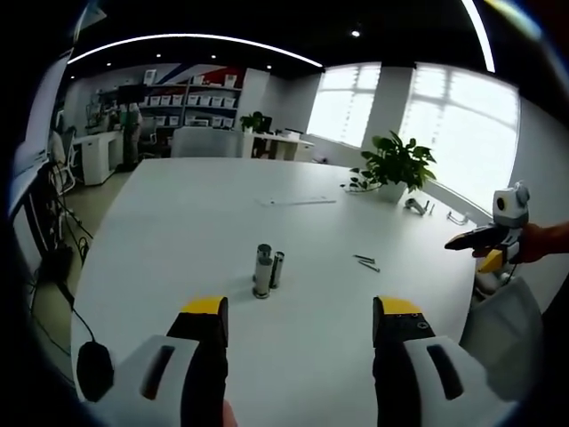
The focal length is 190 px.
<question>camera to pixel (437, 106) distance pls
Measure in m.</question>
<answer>Approximately 1.722 m.</answer>
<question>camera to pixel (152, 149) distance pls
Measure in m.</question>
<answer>Approximately 3.068 m.</answer>
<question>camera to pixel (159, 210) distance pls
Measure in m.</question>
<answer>Approximately 0.369 m.</answer>
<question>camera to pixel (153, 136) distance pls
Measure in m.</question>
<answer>Approximately 3.313 m.</answer>
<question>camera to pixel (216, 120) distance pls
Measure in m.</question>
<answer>Approximately 4.181 m.</answer>
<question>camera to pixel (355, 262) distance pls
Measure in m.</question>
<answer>Approximately 0.375 m.</answer>
